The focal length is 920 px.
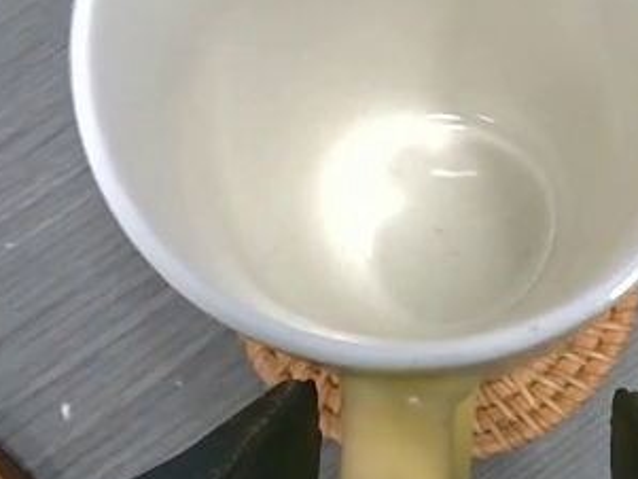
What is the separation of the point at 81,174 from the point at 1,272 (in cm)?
2.9

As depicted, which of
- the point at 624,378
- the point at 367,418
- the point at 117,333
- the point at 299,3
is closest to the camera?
the point at 367,418

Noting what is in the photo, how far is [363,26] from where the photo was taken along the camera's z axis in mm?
134

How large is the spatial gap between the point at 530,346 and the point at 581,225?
0.043 meters

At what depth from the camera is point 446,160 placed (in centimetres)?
14.2

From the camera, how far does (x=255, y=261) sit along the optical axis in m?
0.116

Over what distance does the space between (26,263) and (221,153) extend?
12.3 centimetres

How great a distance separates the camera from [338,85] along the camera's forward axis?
0.137m

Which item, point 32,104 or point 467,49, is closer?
point 467,49

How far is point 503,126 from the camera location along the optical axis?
14.1 centimetres

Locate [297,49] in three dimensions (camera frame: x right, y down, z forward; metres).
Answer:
(-0.002, -0.026, 0.131)

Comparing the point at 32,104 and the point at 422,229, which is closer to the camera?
the point at 422,229

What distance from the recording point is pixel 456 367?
95mm

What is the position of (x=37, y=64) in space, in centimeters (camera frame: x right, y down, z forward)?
(-6.6, -4.2, 23.9)

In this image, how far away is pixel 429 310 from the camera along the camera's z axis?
0.133 meters

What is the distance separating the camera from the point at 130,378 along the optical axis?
8.62 inches

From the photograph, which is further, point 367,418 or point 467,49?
point 467,49

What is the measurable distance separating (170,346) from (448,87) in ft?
0.348

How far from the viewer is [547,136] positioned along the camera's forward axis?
0.450 feet

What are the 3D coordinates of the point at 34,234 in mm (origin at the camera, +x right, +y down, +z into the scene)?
(-65, -1, 230)

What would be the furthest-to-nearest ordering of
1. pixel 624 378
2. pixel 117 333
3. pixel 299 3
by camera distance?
pixel 117 333
pixel 624 378
pixel 299 3

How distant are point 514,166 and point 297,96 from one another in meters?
0.035

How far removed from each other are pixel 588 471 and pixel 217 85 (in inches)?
5.05
